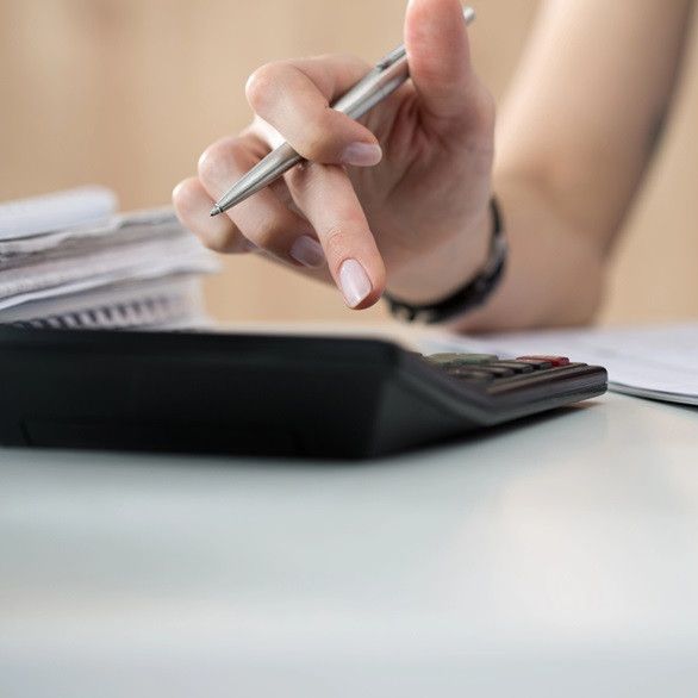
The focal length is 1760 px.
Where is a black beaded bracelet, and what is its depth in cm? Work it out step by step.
Pixel: (466, 291)
Edges: (409, 322), (506, 245)
Apparent size = √((506 - 409)² + (322 - 245)²) = 124 px
Actual size ≈ 5.8 cm
Distance = focal length · actual size / apparent size = 1760 · 5.8 / 124 = 82.3 cm
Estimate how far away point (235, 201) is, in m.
0.621
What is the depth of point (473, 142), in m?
0.716
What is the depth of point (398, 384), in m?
0.493
